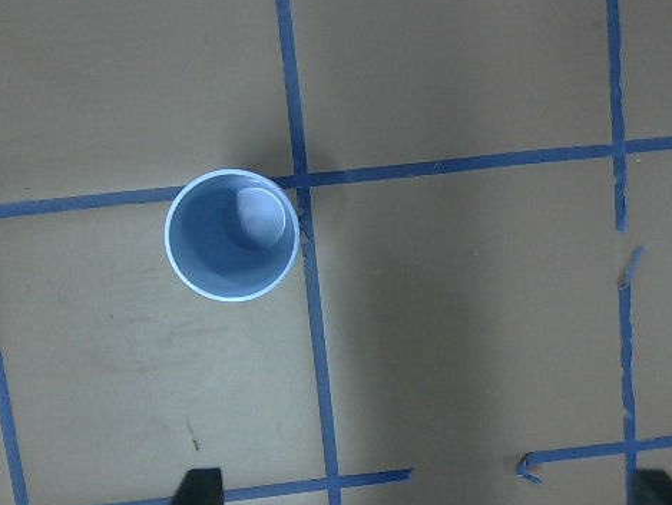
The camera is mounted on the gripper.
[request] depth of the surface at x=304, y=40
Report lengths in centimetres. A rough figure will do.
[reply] 49 cm
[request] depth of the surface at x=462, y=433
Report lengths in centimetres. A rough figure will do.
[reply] 54 cm
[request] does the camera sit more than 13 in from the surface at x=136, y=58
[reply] yes
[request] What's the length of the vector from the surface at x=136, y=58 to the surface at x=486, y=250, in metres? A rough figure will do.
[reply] 0.29 m
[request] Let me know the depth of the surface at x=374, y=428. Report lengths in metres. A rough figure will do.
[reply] 0.54 m
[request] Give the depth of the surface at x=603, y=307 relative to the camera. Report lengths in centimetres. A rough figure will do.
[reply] 52 cm
